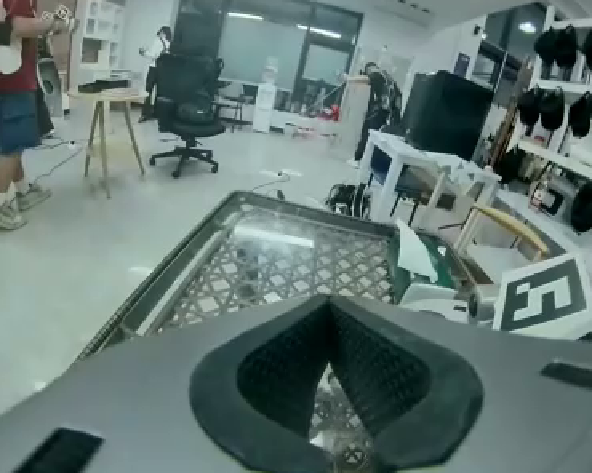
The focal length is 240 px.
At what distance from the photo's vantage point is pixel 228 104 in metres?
3.464

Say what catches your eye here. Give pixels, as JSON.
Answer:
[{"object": "person", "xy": [10, 95]}]

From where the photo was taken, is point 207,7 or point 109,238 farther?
point 207,7

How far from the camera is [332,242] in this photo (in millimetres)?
558

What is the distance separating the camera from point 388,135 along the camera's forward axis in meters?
1.580

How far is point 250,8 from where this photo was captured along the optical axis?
10.125 ft

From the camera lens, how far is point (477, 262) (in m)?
1.456

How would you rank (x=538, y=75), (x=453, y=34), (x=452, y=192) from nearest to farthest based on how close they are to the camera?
(x=538, y=75)
(x=452, y=192)
(x=453, y=34)

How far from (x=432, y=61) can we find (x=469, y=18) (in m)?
1.062

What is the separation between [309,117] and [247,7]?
7.885ft

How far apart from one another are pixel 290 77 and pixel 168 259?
4468 mm

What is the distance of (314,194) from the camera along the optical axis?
2.219 m

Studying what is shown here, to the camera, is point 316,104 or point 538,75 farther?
point 316,104

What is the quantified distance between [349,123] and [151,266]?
3742mm

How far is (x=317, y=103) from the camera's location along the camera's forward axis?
12.936 feet

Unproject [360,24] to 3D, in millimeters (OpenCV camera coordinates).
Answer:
(1093, -3705, 3113)

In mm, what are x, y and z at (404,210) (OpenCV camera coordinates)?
(1101, -243, 2314)

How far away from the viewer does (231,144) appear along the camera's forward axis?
2995 millimetres
